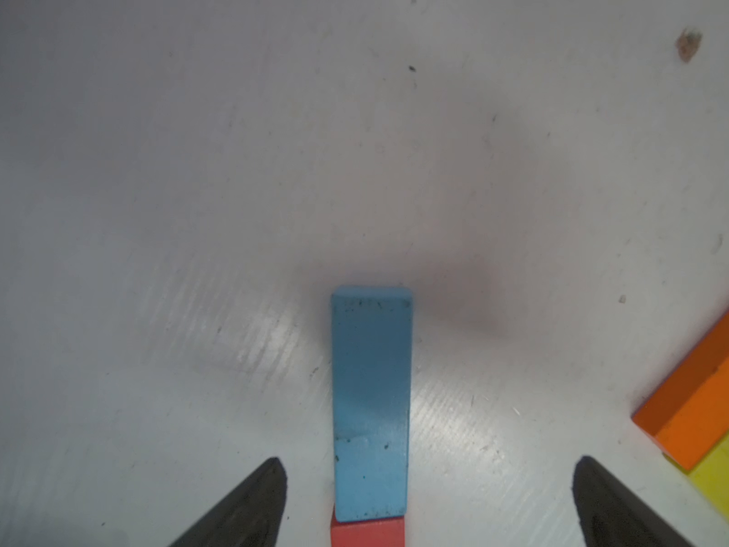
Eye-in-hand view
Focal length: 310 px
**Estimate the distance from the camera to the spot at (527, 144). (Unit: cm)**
10.9

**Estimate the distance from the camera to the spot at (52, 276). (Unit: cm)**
12.5

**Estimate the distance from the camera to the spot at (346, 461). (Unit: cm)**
11.9

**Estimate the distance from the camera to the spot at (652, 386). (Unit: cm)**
12.1

